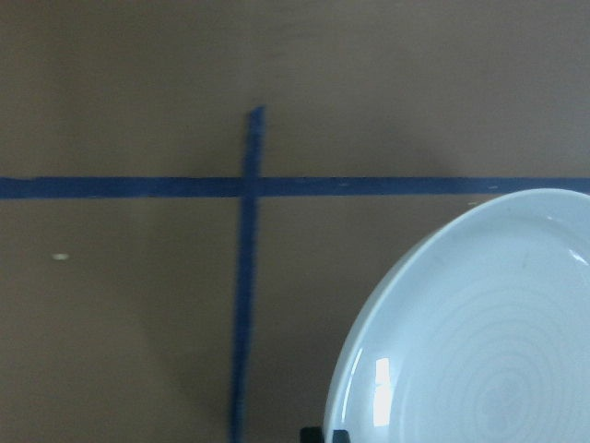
Operator: Looking at this photo, what's the depth of the spot at pixel (241,247)? Measure in m. Answer in JSON.
Robot: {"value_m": 0.213}
Operator: If you measured straight from the spot at pixel (489,178) to the plate located at (489,351) with a ruler, what would you get? Measure in m. Answer in JSON.
Robot: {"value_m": 0.104}
Operator: What's the camera depth reading for the plate located at (489,351)? Measure in m. Answer in JSON.
Robot: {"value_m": 0.187}
Operator: Estimate the distance between the camera and the spot at pixel (489,178). Measure in m. Answer in JSON.
Robot: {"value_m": 0.246}
